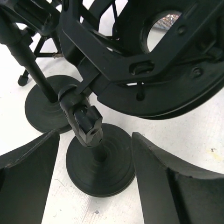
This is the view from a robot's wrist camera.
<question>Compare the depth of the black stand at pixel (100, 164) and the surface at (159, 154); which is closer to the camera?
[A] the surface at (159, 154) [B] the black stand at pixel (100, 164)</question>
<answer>A</answer>
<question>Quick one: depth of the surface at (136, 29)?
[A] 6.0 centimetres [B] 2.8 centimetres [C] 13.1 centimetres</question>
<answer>C</answer>
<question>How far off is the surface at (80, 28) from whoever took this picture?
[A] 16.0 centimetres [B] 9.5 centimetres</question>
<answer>B</answer>
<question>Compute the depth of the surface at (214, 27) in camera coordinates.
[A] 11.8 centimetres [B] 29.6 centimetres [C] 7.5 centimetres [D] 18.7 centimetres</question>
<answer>C</answer>
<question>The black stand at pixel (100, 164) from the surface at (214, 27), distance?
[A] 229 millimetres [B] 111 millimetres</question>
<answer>A</answer>
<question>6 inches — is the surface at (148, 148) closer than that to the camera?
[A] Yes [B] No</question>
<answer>A</answer>
